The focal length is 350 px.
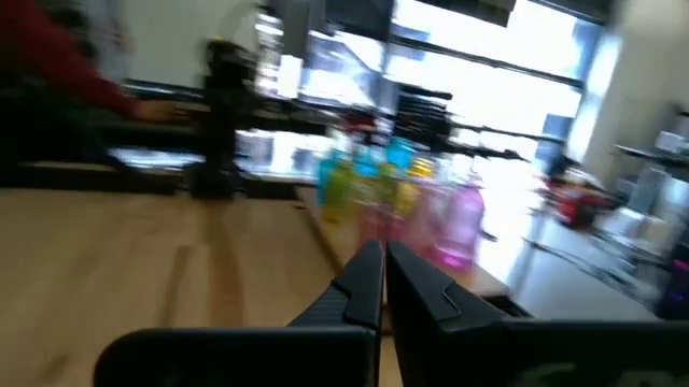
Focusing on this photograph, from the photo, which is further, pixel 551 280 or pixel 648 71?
pixel 648 71

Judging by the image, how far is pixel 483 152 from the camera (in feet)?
9.90

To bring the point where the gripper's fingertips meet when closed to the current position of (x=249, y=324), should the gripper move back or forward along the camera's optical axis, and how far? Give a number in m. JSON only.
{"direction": "forward", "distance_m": 0.261}

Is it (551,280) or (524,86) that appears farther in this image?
(524,86)

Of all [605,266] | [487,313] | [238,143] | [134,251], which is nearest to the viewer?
[487,313]

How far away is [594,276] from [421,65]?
246.6cm

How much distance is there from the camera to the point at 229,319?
0.37 meters

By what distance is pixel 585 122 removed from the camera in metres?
4.04

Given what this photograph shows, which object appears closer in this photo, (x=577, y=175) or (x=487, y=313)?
(x=487, y=313)

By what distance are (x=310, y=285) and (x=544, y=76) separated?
4363 mm

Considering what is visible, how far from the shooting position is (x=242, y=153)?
28.35 inches

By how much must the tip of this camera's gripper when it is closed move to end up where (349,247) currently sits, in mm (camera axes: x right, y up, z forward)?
(-12, -57, 377)

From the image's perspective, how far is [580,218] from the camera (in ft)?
13.06

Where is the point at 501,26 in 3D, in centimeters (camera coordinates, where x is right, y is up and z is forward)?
(157.1, 174.9, 361.5)

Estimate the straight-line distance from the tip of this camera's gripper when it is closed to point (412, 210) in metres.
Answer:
0.34

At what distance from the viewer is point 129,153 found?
39.80 inches

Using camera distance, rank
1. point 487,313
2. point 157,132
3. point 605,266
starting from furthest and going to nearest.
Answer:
point 605,266, point 157,132, point 487,313

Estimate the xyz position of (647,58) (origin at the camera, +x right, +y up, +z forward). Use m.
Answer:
(3.258, 1.483, 3.790)

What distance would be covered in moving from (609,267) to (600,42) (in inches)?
101.09

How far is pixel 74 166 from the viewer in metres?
0.67

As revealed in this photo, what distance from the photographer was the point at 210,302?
1.288 feet

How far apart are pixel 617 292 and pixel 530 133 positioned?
82.64 inches

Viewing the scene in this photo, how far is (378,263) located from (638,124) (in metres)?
5.17

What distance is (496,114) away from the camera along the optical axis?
3927 millimetres

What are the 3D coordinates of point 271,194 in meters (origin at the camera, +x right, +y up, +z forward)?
(-0.172, -0.001, 0.760)

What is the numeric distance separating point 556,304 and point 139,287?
2.56 m

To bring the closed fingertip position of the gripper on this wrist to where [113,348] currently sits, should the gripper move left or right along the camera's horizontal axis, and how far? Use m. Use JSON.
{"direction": "left", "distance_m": 0.035}
